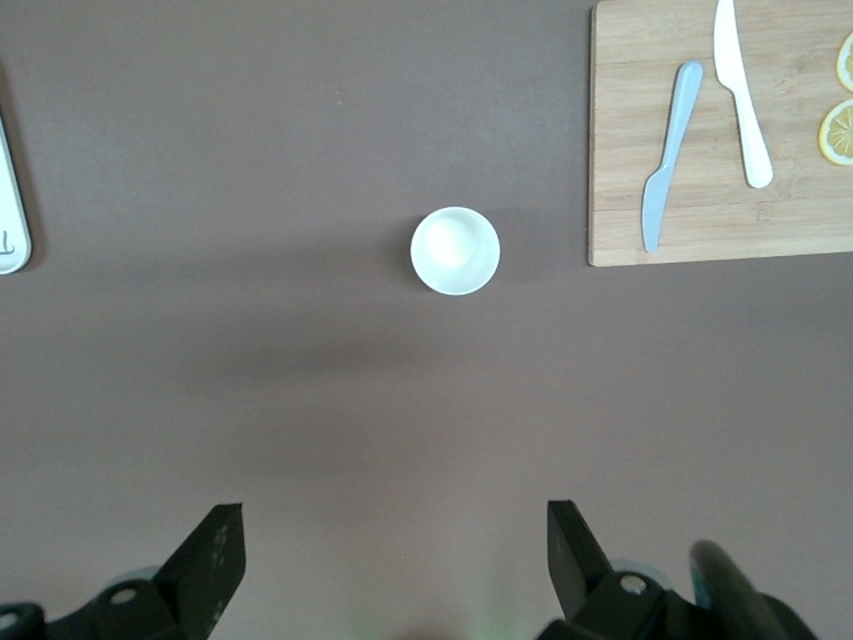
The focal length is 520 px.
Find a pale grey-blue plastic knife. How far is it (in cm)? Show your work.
Location: (688, 80)
Opposite edges: (643, 244), (692, 61)
Apparent size = sqrt((692 - 643)^2 + (244 - 61)^2) = 189 px
Physical size ≈ 17.1 cm
Distance from the camera = focal length * physical size / apparent size = 520 * 17.1 / 189 = 47.0 cm
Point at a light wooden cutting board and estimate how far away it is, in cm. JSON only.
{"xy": [717, 219], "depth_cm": 50.5}
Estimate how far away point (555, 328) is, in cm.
54.7
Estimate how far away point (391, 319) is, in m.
0.54
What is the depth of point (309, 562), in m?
0.62
